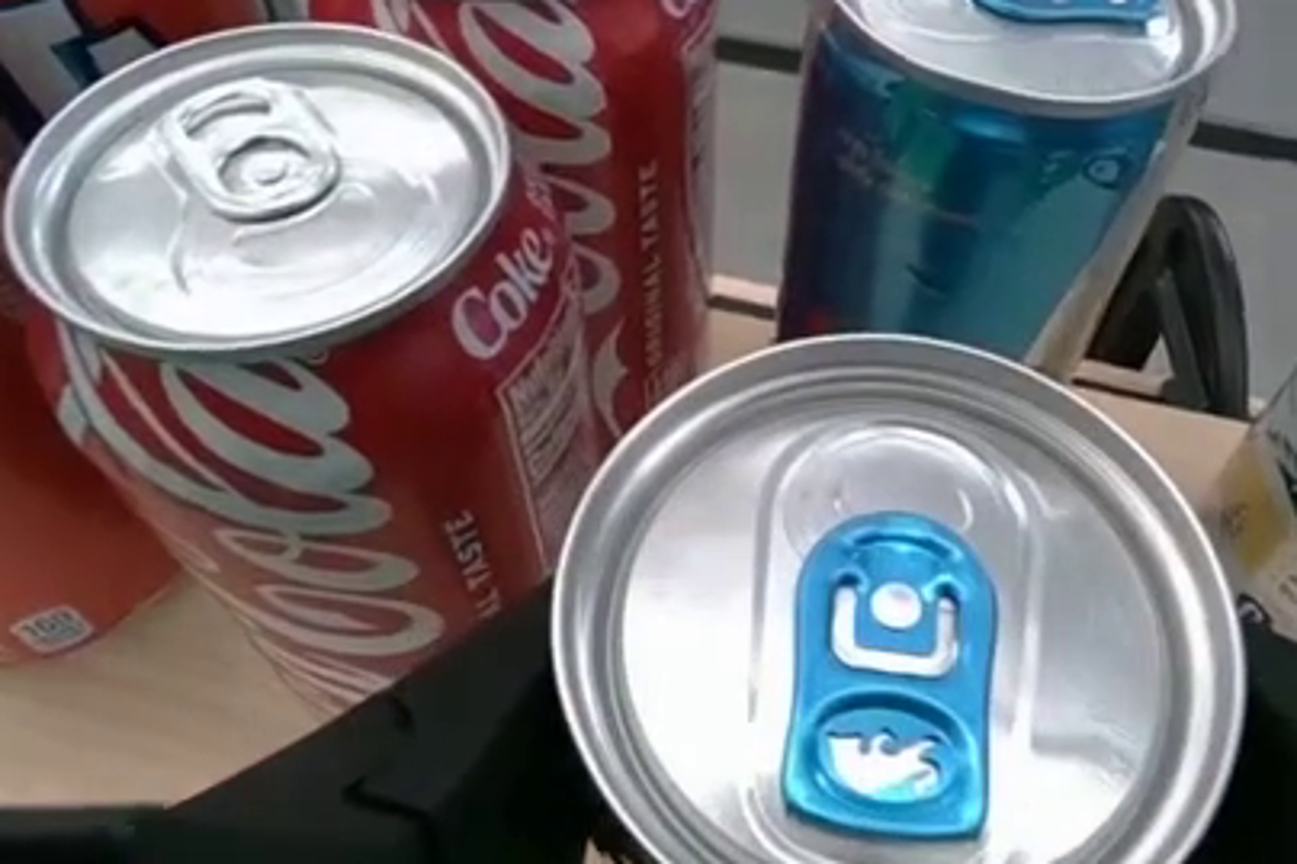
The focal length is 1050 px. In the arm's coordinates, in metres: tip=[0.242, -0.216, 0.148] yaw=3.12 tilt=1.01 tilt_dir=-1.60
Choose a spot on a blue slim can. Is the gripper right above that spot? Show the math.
Blue slim can: at (1012, 110)
Spot straight below the gripper: (866, 607)
Error right in the image ≈ 0.018 m
Error up in the image ≈ 0.048 m
Image right, in the arm's axes = (cos(yaw), sin(yaw)) = (cos(3.12), sin(3.12)) = (-1.000, 0.022)
Image up, in the arm's axes = (-sin(yaw), cos(yaw)) = (-0.022, -1.000)
Move = error right × image right + error up × image up = 0.018 × (-1.000, 0.022) + 0.048 × (-0.022, -1.000) = (-0.019, -0.048) m
New position = tip + move = (0.242, -0.216) + (-0.019, -0.048) = (0.223, -0.264) m
Length of the move = √((-0.019)² + (-0.048)²) = 0.052 m
Lined up (within 0.02 m)? 0.052 ≥ 0.02, so no
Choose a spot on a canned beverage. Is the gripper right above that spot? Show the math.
Canned beverage: at (897, 650)
Spot straight below the gripper: (866, 607)
Error right in the image ≈ -0.001 m
Error up in the image ≈ -0.017 m
Image right, in the arm's axes = (cos(yaw), sin(yaw)) = (cos(3.12), sin(3.12)) = (-1.000, 0.022)
Image up, in the arm's axes = (-sin(yaw), cos(yaw)) = (-0.022, -1.000)
Move = error right × image right + error up × image up = -0.001 × (-1.000, 0.022) + (-0.017) × (-0.022, -1.000) = (0.001, 0.017) m
New position = tip + move = (0.242, -0.216) + (0.001, 0.017) = (0.243, -0.199) m
Length of the move = √(0.001² + 0.017²) = 0.017 m
Lined up (within 0.02 m)? 0.017 < 0.02, so yes
